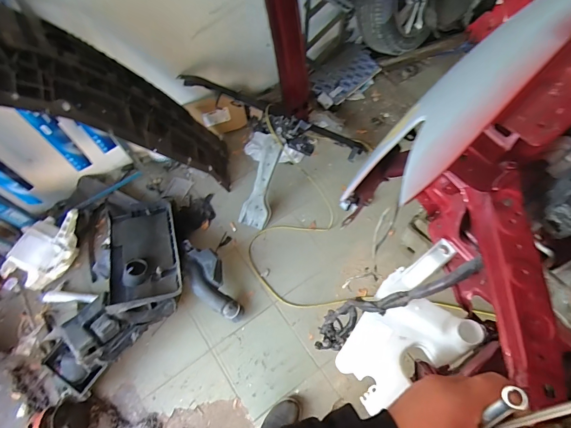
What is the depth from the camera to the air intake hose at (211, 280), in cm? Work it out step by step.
Edge pixels: (188, 240), (226, 318)
Real size across the line of sight ~ 35.5 cm
Size in the image = sqrt((226 - 188)**2 + (318 - 240)**2) = 87 px
Focal length ~ 340 px
Depth = focal length * real size / size in the image = 340 * 35.5 / 87 = 138.7 cm
